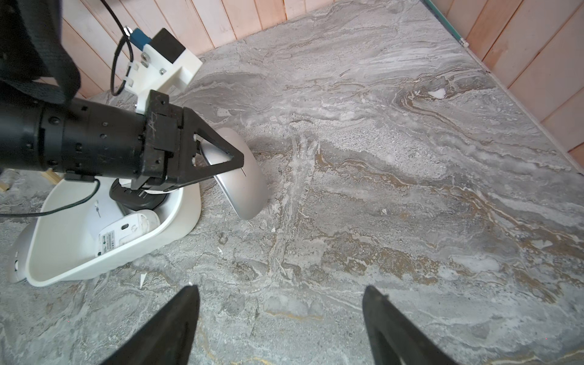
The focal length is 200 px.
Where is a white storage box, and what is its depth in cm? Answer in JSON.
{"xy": [110, 256], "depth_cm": 26.0}
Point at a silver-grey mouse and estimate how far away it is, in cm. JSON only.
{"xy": [245, 182], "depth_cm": 24.8}
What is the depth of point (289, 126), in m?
0.353
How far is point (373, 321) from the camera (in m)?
0.084
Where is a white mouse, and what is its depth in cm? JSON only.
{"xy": [126, 230], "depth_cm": 30.3}
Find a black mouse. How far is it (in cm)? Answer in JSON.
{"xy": [139, 196], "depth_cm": 33.0}
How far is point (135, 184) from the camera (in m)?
0.190
